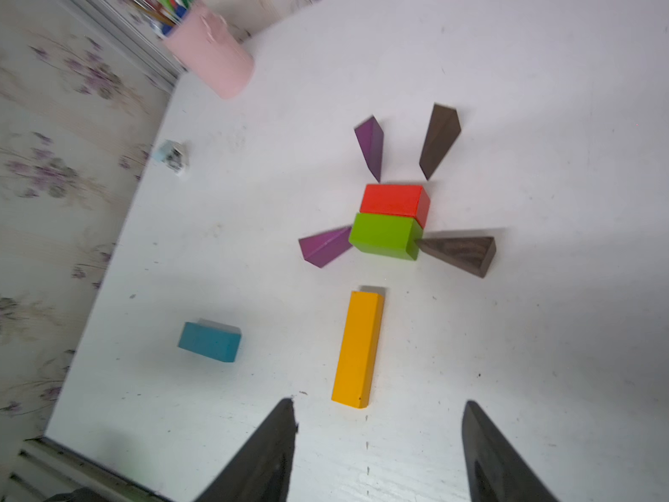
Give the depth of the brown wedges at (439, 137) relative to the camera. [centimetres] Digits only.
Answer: 27.7
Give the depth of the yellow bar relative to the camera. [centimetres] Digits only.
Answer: 25.2
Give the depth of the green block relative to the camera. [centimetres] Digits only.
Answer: 25.9
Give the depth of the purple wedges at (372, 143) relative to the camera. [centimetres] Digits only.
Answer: 30.8
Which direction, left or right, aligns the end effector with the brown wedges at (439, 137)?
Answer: right
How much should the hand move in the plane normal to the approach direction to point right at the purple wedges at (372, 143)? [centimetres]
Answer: left: 0.3 / up: 4.9
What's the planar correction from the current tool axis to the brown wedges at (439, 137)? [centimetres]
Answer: right: 6.3 / up: 5.8
